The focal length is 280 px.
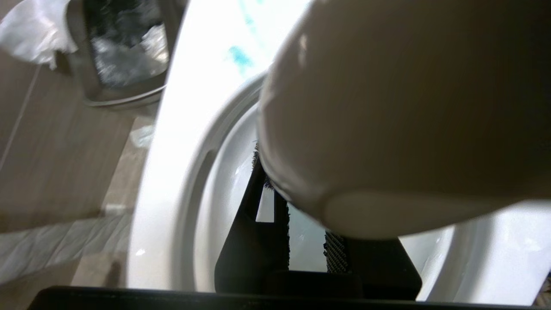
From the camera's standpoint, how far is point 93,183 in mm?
667

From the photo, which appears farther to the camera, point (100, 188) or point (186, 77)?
point (100, 188)

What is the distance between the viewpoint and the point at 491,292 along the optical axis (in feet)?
0.770

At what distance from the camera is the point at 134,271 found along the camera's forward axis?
26.0 centimetres

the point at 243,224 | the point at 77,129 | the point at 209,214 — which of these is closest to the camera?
the point at 243,224

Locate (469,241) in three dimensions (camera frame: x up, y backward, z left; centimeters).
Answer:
(-8.2, -26.4, -18.5)

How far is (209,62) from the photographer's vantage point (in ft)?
0.838

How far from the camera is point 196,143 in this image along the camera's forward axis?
0.842ft

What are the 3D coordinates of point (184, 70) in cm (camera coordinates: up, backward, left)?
(7.9, -25.8, 8.6)

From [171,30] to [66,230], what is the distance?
389 millimetres

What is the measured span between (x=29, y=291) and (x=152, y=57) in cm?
59.2

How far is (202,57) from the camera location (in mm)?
256

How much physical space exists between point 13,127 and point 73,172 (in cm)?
17.3

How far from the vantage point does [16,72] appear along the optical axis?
416 millimetres

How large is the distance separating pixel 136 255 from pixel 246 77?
0.196 metres

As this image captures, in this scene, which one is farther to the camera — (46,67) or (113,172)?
(113,172)

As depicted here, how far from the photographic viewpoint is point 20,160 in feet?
1.563

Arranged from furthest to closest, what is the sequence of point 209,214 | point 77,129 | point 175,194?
point 77,129
point 209,214
point 175,194

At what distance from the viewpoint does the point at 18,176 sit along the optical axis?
485 millimetres

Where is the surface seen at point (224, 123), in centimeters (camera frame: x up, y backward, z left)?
(3.2, -27.6, 5.3)

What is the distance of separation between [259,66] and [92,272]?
76.6 centimetres

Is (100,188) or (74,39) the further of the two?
(100,188)

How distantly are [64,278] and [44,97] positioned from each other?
489 mm
